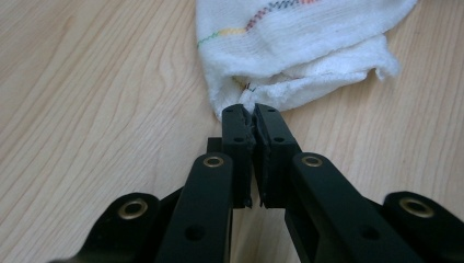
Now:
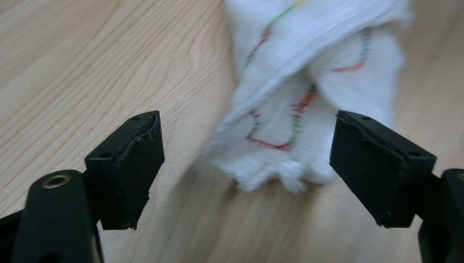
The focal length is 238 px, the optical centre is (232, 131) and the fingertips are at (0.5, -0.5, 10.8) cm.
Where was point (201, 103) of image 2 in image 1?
[184, 126]
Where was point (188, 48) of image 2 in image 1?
[157, 65]
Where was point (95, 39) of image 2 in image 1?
[48, 71]
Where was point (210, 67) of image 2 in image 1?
[186, 82]
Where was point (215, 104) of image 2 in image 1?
[200, 123]
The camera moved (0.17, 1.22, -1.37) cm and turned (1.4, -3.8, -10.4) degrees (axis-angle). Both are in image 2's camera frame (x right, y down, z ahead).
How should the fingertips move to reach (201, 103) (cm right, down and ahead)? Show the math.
In image 1: (184, 126)
Lens distortion: small
Without the rotation = (184, 126) rotated by (-1.4, 3.8, 10.4) degrees = (201, 125)
Parallax in y = 125 - 103 = 22 px
Pixels from centre = 125 - 131 = -6 px
Depth = (focal length * move down - pixels from centre * move ahead) / parallax = (238 * 1.22 - (-6) * (-1.37)) / 22 = (290.36 - 8.22) / 22 = 282.14 / 22 = 12.8 cm
Right of the camera = (x - centre x) * depth / focal length = (201 - 232) * 12.8 / 238 = -1.7 cm
Down from the camera = (y - centre y) * depth / focal length = (103 - 131) * 12.8 / 238 = -1.5 cm
Offset = (right, down, depth) - fingertips = (-1.7, -1.5, 12.8) - (0.5, -0.5, 10.8) = (-2.2, -1.0, 2.0) cm
If I closed now, would that point be between the fingertips? no
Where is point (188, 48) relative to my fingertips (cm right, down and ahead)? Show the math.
In image 1: (157, 65)
Lens distortion: small
Without the rotation = (157, 65) rotated by (-1.4, 3.8, 10.4) degrees = (187, 62)
Parallax in y = 62 - 48 = 14 px
Pixels from centre = 62 - 131 = -69 px
Depth = (focal length * move down - pixels from centre * move ahead) / parallax = (238 * 1.22 - (-69) * (-1.37)) / 14 = (290.36 - 94.53) / 14 = 195.83 / 14 = 14.0 cm
Right of the camera = (x - centre x) * depth / focal length = (188 - 232) * 14.0 / 238 = -2.6 cm
Down from the camera = (y - centre y) * depth / focal length = (48 - 131) * 14.0 / 238 = -4.9 cm
Offset = (right, down, depth) - fingertips = (-2.6, -4.9, 14.0) - (0.5, -0.5, 10.8) = (-3.1, -4.4, 3.2) cm
If I closed now, would that point be between the fingertips? no
